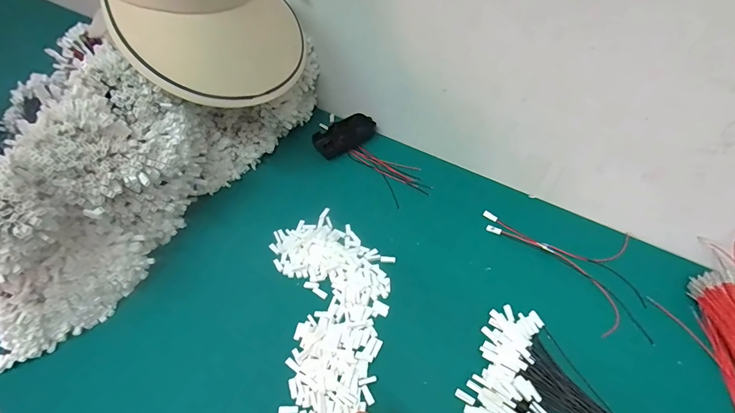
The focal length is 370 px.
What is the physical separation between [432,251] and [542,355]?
0.172 metres

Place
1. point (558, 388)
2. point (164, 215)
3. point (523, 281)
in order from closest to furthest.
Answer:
point (558, 388), point (523, 281), point (164, 215)

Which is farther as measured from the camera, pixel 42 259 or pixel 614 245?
pixel 614 245

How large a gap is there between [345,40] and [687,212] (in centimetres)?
52.2

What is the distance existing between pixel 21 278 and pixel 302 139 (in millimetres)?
414

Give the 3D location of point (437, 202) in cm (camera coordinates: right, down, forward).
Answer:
(10.3, -0.5, 54.8)

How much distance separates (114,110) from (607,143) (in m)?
0.572

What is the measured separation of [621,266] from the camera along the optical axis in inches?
18.31

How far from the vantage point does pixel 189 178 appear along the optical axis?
1.694ft

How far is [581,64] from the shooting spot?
1.360ft

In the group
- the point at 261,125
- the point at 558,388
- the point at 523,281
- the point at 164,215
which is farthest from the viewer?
the point at 261,125

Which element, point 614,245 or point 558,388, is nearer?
point 558,388

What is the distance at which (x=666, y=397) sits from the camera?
1.207ft

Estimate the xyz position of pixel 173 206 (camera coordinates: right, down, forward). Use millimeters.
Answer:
(-261, 0, 504)

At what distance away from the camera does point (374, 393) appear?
38.7 cm

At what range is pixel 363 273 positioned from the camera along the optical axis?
476 millimetres

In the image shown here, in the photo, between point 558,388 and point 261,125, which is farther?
point 261,125

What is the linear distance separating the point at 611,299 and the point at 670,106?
22.0 cm

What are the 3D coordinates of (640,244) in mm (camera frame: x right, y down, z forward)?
(352, 49, 484)

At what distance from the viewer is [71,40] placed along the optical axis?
2.517ft

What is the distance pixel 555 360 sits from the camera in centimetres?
39.7

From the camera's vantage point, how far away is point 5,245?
1.165ft

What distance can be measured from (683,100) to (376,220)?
36.5 cm
